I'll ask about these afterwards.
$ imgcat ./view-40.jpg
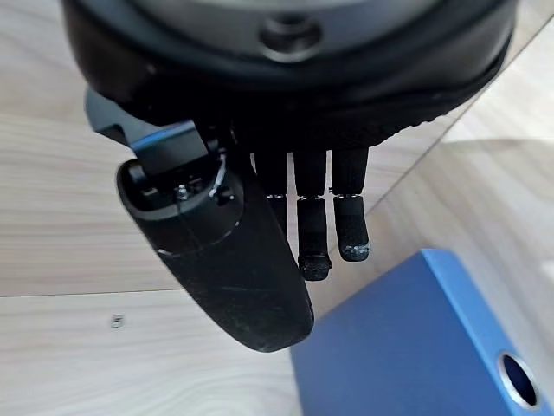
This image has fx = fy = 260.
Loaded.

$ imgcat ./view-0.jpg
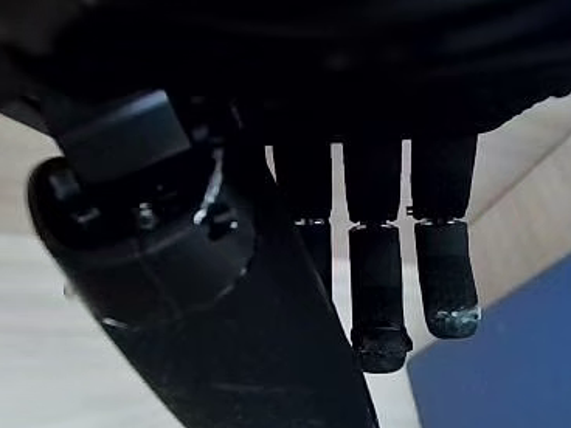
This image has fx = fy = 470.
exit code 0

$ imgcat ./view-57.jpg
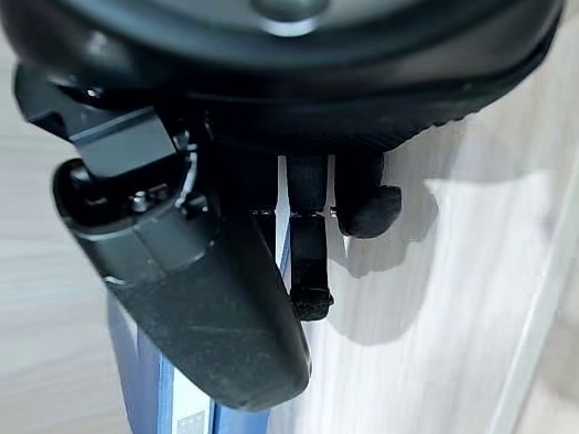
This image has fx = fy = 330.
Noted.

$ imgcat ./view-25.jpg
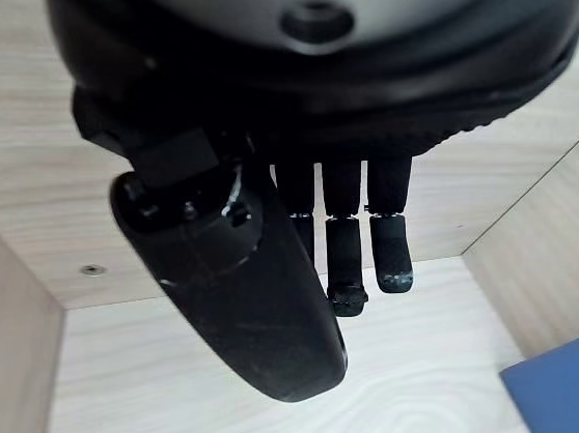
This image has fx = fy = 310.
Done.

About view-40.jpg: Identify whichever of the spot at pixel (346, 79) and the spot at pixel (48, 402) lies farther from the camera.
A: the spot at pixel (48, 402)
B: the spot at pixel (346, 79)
A

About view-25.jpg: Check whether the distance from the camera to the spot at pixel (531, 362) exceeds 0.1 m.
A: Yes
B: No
A

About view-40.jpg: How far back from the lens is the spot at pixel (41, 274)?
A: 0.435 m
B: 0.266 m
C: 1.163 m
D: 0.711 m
B

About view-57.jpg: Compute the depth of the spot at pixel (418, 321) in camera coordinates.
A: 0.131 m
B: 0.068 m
A

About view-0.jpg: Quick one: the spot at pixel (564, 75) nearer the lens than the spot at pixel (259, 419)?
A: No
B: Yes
B

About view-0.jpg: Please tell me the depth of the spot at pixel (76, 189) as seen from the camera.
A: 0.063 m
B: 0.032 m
A

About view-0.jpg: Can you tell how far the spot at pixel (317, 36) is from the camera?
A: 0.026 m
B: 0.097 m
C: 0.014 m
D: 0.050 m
D

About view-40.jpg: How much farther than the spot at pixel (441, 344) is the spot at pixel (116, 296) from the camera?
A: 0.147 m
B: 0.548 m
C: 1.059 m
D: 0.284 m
A

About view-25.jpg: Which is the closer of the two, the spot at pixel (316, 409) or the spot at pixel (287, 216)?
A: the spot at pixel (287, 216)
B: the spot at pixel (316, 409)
A

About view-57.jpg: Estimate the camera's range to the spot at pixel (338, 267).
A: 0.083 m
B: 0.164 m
B

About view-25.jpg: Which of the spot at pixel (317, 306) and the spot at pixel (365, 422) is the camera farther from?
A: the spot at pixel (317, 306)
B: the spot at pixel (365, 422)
B

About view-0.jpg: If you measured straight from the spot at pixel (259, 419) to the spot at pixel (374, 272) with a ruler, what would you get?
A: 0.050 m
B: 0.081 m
B

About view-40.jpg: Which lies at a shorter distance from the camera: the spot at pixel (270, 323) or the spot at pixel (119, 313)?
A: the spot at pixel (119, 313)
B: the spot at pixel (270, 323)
B

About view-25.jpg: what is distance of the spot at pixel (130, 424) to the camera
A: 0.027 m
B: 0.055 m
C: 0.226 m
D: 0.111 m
C

